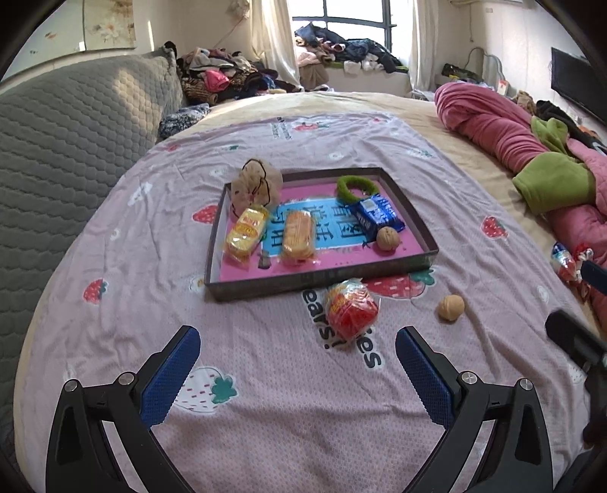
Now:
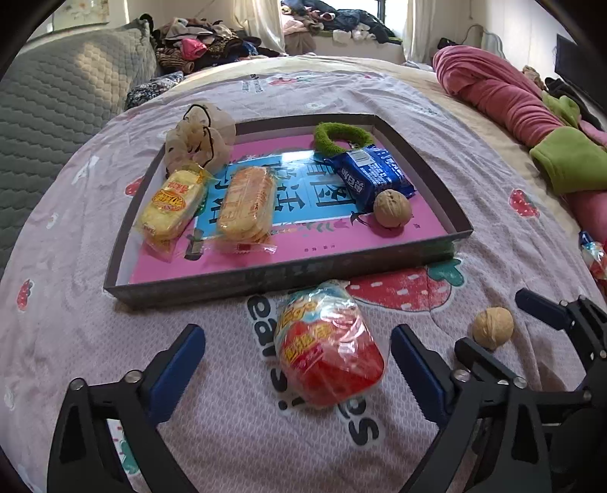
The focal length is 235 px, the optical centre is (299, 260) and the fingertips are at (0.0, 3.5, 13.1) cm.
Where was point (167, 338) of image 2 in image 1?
[251, 316]
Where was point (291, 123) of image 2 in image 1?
[320, 174]
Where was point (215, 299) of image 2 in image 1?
[281, 292]
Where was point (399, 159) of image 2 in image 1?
[396, 203]
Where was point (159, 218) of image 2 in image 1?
[241, 241]
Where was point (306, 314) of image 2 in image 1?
[342, 290]
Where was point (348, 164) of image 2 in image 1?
[361, 210]
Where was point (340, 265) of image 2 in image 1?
[356, 272]
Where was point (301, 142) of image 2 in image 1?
[327, 189]
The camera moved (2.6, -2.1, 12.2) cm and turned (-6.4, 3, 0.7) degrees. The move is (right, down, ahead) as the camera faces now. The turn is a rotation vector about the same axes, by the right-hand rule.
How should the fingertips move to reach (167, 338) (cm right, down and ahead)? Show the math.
Same point in image 1: (251, 316)
Lens distortion: too large to triangulate
Depth by eye ≈ 14.3 cm
Right of the camera ≈ -9.5 cm
Down from the camera ≈ 5.7 cm
From the fingertips = (right, down, depth) - fingertips = (-9.5, 5.7, 14.3) - (0.0, 3.5, 13.1) = (-9.5, 2.2, 1.2) cm
Between the fingers? no
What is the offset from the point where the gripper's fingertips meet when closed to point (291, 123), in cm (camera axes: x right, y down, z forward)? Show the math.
Same point in image 1: (320, 174)
Lens distortion: too large to triangulate
Depth by eye ≈ 27.7 cm
Right of the camera ≈ -1.1 cm
Down from the camera ≈ -18.4 cm
From the fingertips = (right, down, depth) - fingertips = (-1.1, -18.4, 27.7) - (0.0, 3.5, 13.1) = (-1.1, -21.9, 14.6) cm
Between the fingers? no
